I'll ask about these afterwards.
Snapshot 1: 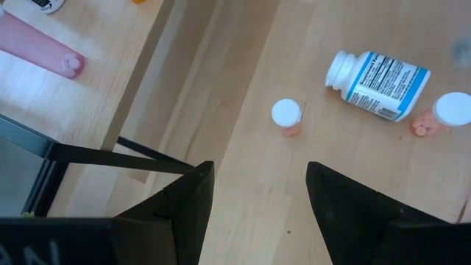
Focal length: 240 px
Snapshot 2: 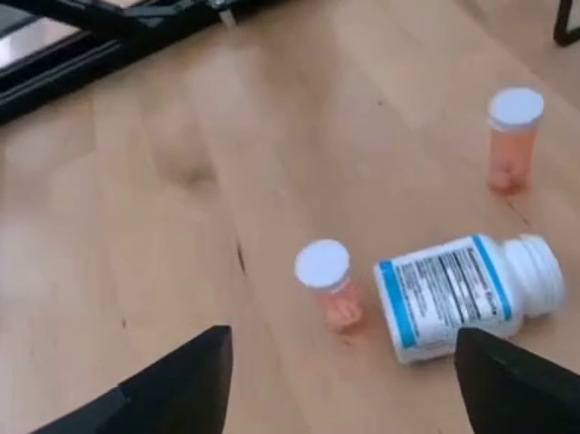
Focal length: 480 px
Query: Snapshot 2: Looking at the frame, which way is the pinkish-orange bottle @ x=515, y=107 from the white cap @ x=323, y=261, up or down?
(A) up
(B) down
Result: A
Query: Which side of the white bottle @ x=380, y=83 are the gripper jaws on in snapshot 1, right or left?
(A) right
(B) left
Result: B
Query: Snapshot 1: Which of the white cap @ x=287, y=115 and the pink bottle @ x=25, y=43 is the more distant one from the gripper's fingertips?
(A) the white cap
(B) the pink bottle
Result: B
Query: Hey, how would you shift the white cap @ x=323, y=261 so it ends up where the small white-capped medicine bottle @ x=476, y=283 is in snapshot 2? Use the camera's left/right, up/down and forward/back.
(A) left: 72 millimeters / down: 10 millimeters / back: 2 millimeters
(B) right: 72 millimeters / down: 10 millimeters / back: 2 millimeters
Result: B
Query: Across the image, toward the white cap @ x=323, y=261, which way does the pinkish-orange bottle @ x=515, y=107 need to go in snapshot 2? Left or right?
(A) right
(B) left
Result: B
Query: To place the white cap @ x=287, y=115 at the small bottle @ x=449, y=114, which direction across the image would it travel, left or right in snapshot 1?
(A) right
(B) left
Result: A
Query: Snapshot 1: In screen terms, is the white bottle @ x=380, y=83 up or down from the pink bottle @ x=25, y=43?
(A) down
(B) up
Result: A
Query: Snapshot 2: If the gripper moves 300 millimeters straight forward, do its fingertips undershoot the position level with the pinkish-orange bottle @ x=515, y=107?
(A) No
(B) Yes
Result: A
